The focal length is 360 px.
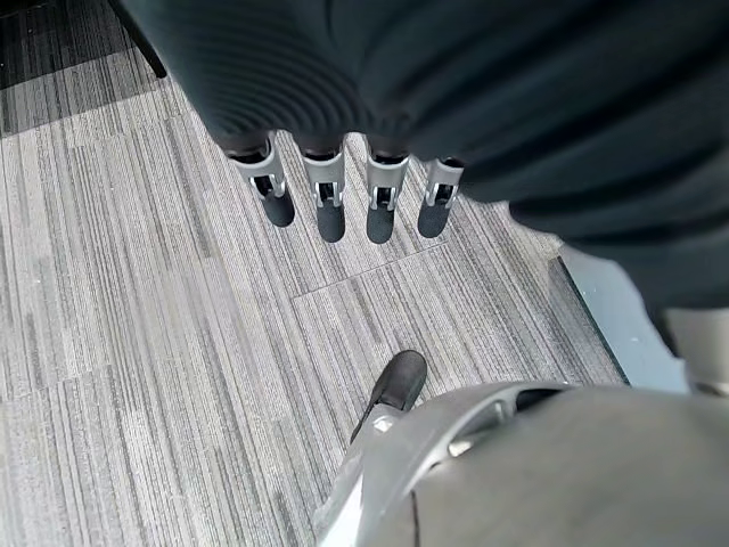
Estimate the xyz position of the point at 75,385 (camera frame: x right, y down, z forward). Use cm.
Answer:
(-43.8, 13.4, 52.1)

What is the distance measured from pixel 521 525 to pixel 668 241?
5.7 cm

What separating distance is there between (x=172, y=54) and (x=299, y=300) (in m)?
0.522

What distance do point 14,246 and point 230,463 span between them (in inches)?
20.22

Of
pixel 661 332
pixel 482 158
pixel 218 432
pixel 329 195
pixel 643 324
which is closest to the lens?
pixel 482 158

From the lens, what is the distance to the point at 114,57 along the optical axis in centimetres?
71.9

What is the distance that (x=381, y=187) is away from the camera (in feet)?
0.446

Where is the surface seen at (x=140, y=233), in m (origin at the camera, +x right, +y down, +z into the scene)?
(-0.394, -0.103, 0.600)

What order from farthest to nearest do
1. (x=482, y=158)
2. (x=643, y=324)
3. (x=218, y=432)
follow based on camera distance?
(x=218, y=432), (x=643, y=324), (x=482, y=158)

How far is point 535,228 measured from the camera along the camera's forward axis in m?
0.072

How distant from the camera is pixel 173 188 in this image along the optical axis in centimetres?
62.9

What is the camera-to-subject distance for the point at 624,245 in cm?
6.1

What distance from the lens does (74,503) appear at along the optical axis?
1.554ft

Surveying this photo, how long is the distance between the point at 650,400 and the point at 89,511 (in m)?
0.647

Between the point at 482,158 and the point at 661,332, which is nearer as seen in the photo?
the point at 482,158

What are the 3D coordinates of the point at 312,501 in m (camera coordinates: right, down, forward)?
(-0.085, 0.283, 0.487)

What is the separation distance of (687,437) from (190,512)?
0.574m

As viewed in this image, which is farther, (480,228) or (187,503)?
(480,228)

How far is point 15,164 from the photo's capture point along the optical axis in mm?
634

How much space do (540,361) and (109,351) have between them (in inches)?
25.80

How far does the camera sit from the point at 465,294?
0.583 meters

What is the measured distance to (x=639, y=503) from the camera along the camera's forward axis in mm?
61

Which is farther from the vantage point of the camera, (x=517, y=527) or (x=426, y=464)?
(x=426, y=464)
